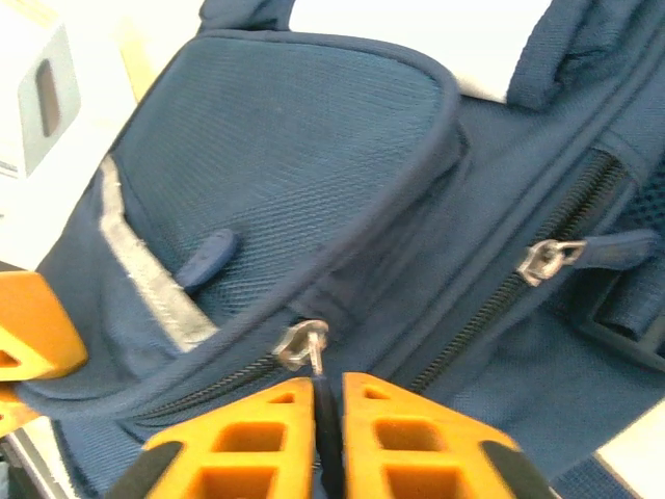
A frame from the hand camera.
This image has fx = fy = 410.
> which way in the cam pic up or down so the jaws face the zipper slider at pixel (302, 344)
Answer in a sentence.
In image space, the end effector points at the zipper slider at pixel (302, 344) after moving up.
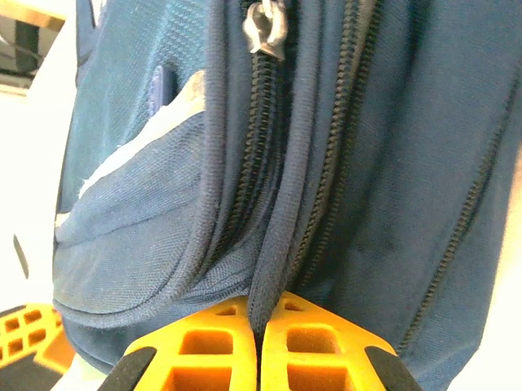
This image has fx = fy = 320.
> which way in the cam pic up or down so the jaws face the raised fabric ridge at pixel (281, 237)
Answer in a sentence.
In image space, the end effector points at the raised fabric ridge at pixel (281, 237) after moving up.
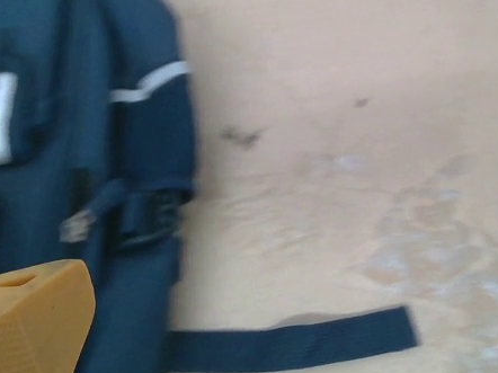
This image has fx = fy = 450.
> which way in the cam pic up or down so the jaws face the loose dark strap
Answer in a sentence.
In image space, the end effector points at the loose dark strap after moving down.
